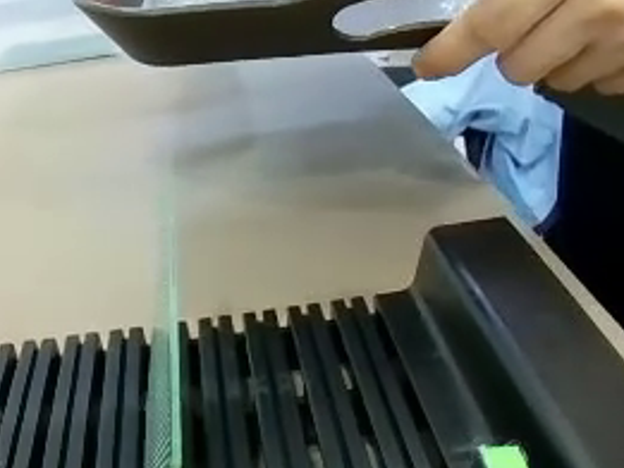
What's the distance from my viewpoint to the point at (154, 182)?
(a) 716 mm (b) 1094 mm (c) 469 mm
c
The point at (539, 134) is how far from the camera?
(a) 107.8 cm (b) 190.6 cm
b
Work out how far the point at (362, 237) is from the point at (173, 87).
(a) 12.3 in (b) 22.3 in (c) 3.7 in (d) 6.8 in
a
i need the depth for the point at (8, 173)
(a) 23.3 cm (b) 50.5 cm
b
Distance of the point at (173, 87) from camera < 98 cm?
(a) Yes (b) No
a
